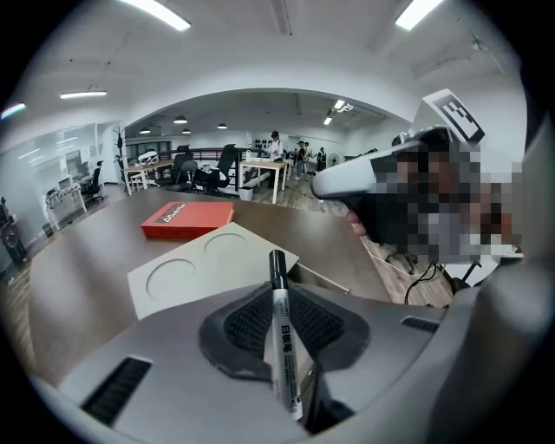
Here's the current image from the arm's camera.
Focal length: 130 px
Between pixel x=231, y=218 and pixel x=382, y=191, the greater distance from the camera belongs to pixel x=231, y=218.
The z-distance from the camera to pixel x=230, y=289 is 16 centimetres.
Of the two, pixel x=285, y=237 and pixel x=182, y=267, the farther is pixel x=285, y=237.
The camera sees pixel x=256, y=210 at a depth of 49 centimetres.
Seen from the camera, pixel x=183, y=204 lies at a depth of 39 centimetres.
